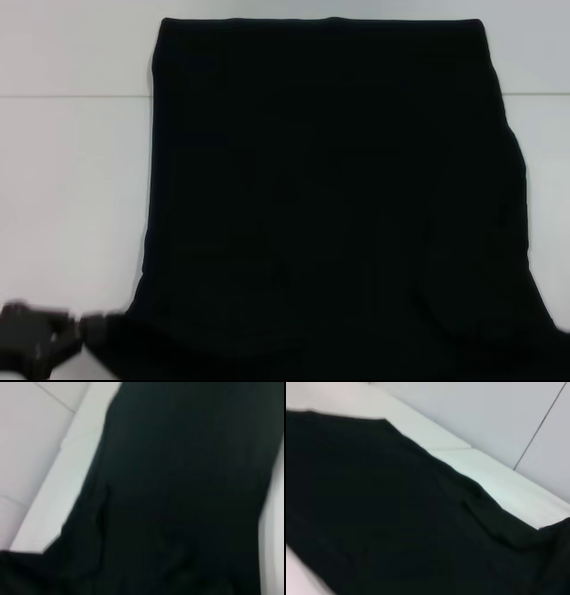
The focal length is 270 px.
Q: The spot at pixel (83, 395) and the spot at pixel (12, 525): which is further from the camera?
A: It's the spot at pixel (83, 395).
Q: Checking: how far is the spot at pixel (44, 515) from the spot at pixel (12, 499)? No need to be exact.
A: Roughly 25 centimeters.
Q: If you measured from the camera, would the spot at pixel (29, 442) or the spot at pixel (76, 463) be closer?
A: Should be the spot at pixel (76, 463).
